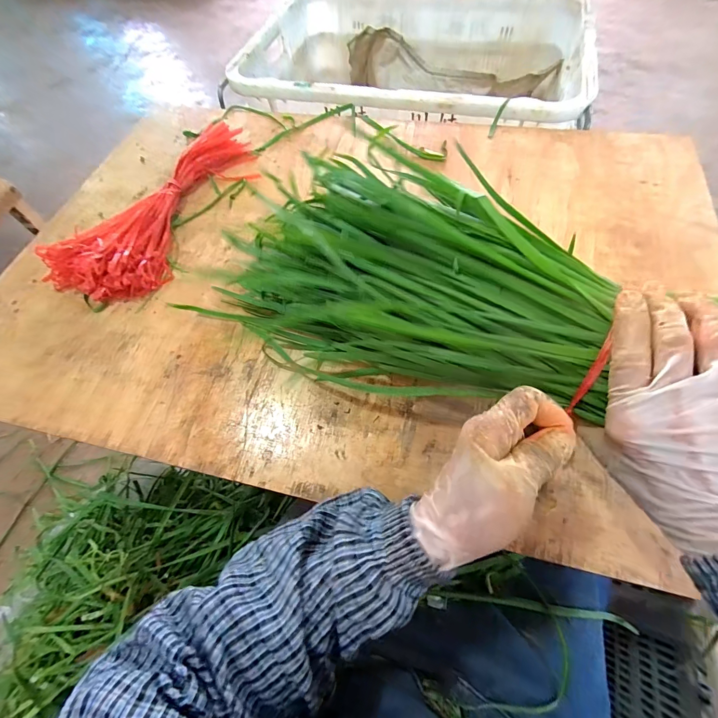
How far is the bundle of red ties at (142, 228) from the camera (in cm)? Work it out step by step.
Opposite edges: (56, 290), (254, 152)
Real size ~ 33.8 cm
Size in pixels = sqrt((254 - 56)**2 + (290 - 152)**2) = 241 px
Focal length ~ 340 px
Distance = focal length * real size / size in pixels = 340 * 33.8 / 241 = 47.7 cm
